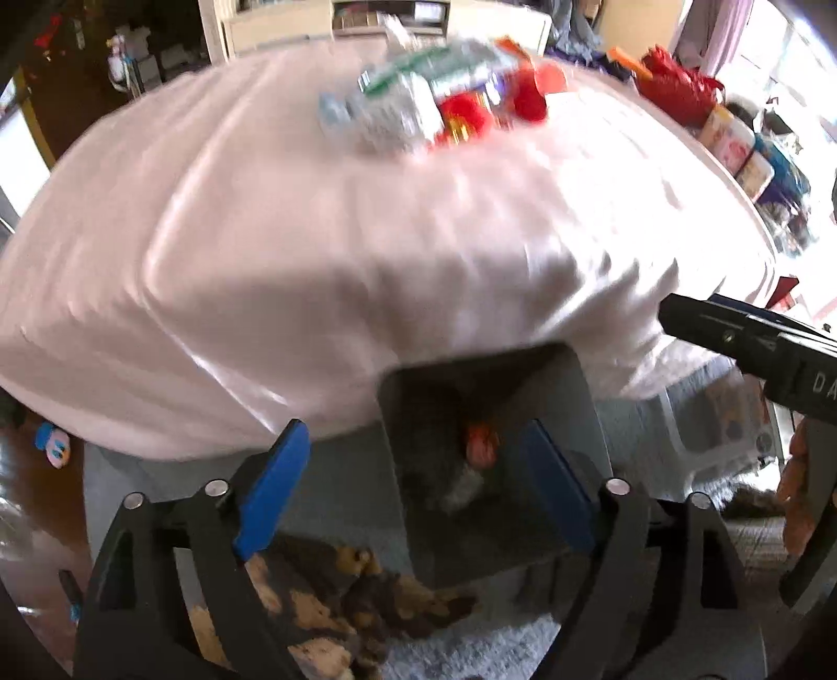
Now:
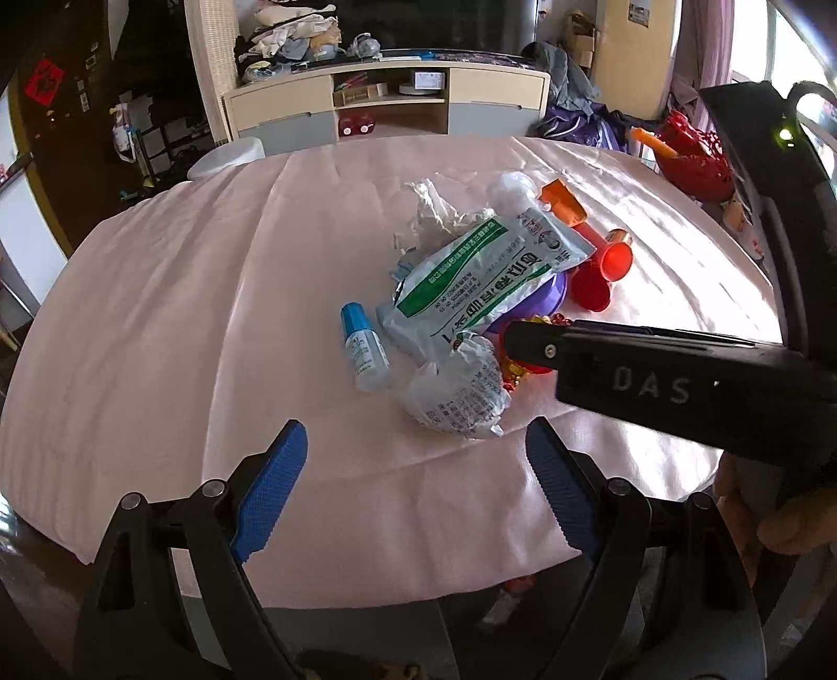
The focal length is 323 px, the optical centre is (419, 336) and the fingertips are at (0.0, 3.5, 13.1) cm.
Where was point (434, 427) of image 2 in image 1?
[381, 146]
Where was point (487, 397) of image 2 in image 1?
[416, 100]
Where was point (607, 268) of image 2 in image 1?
[540, 82]
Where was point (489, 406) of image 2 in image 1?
[418, 108]
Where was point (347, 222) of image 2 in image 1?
[333, 70]
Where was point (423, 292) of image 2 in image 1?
[385, 79]
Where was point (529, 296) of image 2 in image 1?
[469, 87]
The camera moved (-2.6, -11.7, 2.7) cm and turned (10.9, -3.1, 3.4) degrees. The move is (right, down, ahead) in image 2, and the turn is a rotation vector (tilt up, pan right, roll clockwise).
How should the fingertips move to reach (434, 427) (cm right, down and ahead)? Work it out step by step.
Match in image 1: (381, 146)
Lens distortion: too large to triangulate
Depth by eye ≈ 14.0 cm
Right of the camera = (x - centre x) * depth / focal length = (434 - 419) * 14.0 / 323 = 0.7 cm
Down from the camera = (y - centre y) * depth / focal length = (427 - 336) * 14.0 / 323 = 3.9 cm
From the fingertips = (right, down, depth) - fingertips = (0.7, 3.9, 14.0) - (0.0, 3.5, 13.1) = (0.7, 0.4, 0.9) cm
Between the fingers? maybe
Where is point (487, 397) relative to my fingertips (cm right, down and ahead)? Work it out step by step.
Match in image 1: (416, 100)
Lens distortion: too large to triangulate
Depth by eye ≈ 12.8 cm
Right of the camera = (x - centre x) * depth / focal length = (487 - 419) * 12.8 / 323 = 2.7 cm
Down from the camera = (y - centre y) * depth / focal length = (397 - 336) * 12.8 / 323 = 2.4 cm
From the fingertips = (right, down, depth) - fingertips = (2.7, 2.4, 12.8) - (0.0, 3.5, 13.1) = (2.7, -1.1, -0.3) cm
Between the fingers? maybe
